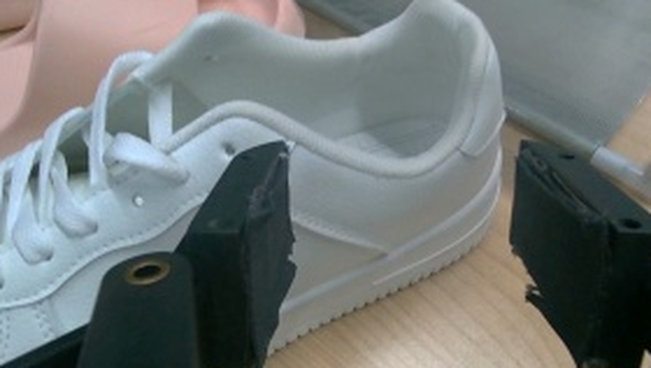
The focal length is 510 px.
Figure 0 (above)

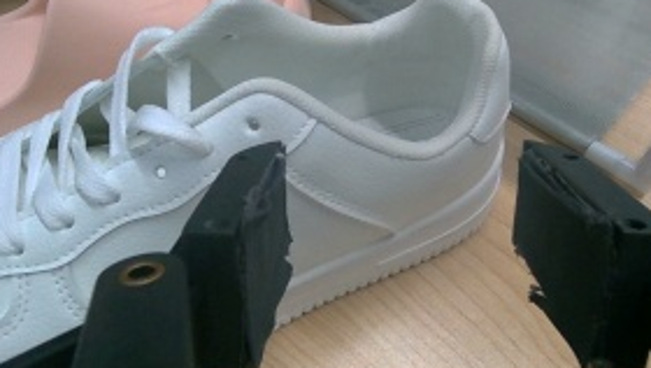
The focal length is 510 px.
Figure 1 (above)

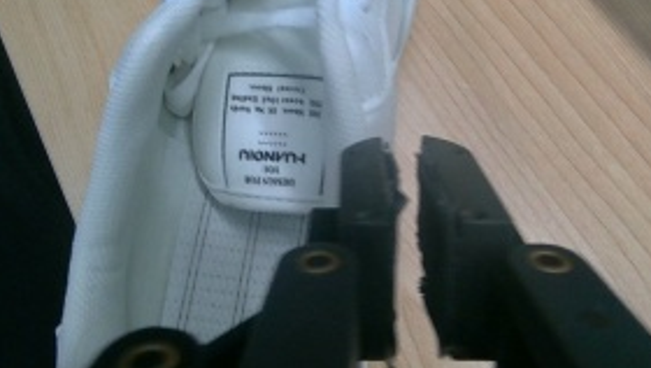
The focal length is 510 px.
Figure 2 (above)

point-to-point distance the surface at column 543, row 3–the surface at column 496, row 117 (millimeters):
67
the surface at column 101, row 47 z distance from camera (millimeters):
243
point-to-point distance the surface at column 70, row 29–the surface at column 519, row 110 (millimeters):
216
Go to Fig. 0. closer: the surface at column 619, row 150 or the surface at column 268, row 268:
surface at column 268, row 268
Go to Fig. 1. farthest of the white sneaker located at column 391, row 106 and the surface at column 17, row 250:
white sneaker located at column 391, row 106
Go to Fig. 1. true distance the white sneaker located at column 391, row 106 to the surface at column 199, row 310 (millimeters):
180
